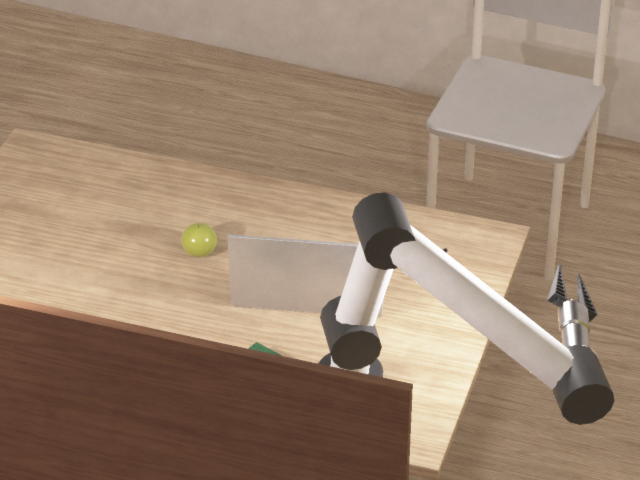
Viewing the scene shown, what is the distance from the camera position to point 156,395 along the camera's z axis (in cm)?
387.8

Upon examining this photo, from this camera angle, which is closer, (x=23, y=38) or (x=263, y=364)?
(x=263, y=364)

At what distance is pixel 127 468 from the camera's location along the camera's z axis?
13.213 feet

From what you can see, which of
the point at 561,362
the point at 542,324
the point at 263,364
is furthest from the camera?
the point at 542,324

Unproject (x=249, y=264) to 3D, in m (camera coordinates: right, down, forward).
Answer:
(-0.154, 0.054, 4.526)

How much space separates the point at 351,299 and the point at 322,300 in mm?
326

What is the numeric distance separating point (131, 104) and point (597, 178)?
1.558m

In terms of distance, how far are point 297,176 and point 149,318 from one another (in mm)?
2038

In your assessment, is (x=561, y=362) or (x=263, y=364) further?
(x=561, y=362)

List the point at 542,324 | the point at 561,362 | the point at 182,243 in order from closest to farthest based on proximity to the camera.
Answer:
the point at 561,362 → the point at 182,243 → the point at 542,324

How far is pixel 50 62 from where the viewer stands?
7071mm

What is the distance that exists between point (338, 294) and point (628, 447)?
1.401m

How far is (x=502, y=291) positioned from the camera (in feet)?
15.326

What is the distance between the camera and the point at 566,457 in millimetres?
5592

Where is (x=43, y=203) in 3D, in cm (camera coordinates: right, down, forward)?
(-65.6, -8.7, 491.6)

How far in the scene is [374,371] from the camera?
440.8cm

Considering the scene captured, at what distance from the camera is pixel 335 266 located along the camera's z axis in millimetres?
4501

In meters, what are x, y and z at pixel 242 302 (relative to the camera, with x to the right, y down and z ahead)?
(-0.173, 0.139, 4.611)

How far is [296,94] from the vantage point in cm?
692.9

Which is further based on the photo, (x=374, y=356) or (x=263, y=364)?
(x=374, y=356)

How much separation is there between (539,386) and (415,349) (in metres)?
1.369

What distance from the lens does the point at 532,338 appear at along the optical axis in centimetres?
409.7

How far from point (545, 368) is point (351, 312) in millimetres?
434
